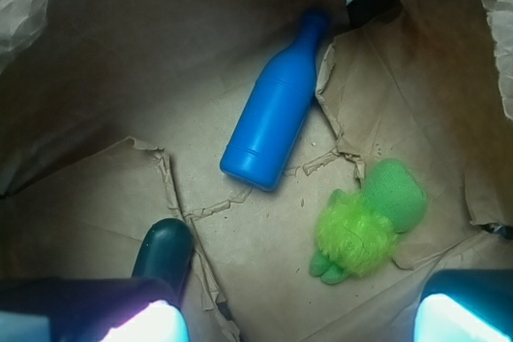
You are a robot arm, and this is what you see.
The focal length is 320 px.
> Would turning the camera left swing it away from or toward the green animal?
away from
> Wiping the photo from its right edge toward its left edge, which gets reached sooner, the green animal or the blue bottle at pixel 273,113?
the green animal
